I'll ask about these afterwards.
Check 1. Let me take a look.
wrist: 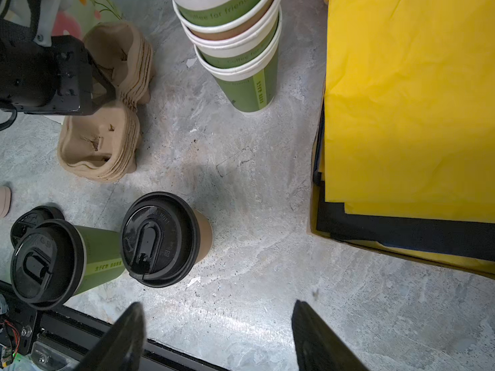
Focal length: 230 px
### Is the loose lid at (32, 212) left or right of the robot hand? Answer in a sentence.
I'm going with left.

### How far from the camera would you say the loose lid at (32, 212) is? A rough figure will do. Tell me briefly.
Somewhere near 15 in.

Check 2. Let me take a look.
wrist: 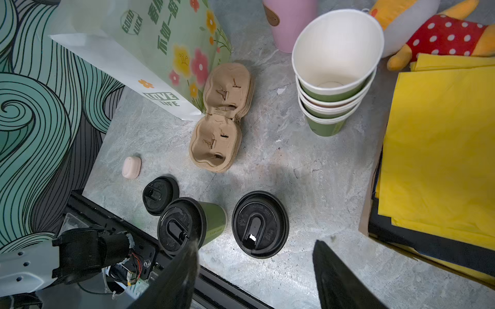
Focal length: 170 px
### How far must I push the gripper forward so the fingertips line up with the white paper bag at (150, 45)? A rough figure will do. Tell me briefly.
9 in ahead.

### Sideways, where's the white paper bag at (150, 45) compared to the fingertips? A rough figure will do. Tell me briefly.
Looks like 6 in left.

